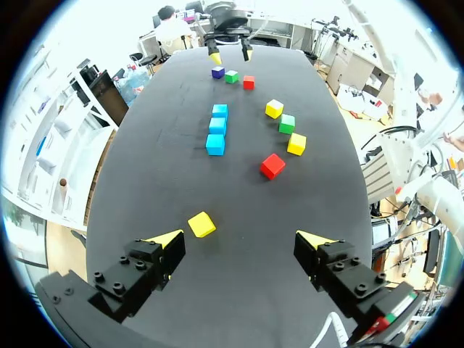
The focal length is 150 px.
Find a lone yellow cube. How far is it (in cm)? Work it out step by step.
Pixel: (201, 225)
Edge pixels: (196, 215), (207, 235)
Size in the image = sqrt((207 - 196)^2 + (235 - 215)^2) = 23 px
Actual size: about 3.5 cm
Distance = focal length * actual size / size in the image = 150 * 3.5 / 23 = 22.8 cm
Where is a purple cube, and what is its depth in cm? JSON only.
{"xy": [217, 72], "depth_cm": 39.4}
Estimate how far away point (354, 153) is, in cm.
30.2
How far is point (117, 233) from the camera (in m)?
0.234
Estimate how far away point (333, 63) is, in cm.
135.5
